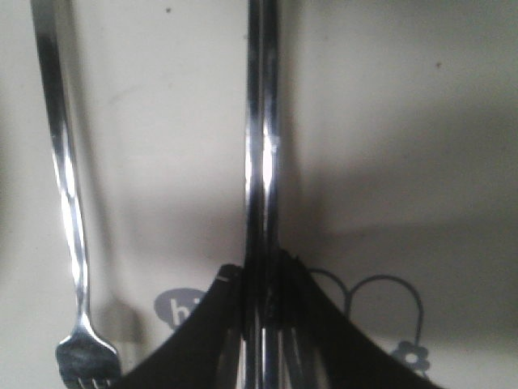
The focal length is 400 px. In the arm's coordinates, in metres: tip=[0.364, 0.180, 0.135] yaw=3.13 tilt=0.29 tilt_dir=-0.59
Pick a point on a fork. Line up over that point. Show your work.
Fork: at (89, 362)
Spot straight below the gripper: (270, 286)
Gap right in the image ≈ -0.061 m
Gap up in the image ≈ -0.029 m
Image right, in the arm's axes = (cos(yaw), sin(yaw)) = (cos(3.13), sin(3.13)) = (-1.000, 0.012)
Image up, in the arm's axes = (-sin(yaw), cos(yaw)) = (-0.012, -1.000)
Move = gap right × image right + gap up × image up = -0.061 × (-1.000, 0.012) + (-0.029) × (-0.012, -1.000) = (0.061, 0.028) m
New position = tip + move = (0.364, 0.180) + (0.061, 0.028) = (0.425, 0.208) m
Distance to move = √(0.061² + 0.028²) = 0.067 m
Already lined up (within 0.02 m)? 0.067 ≥ 0.02, so no
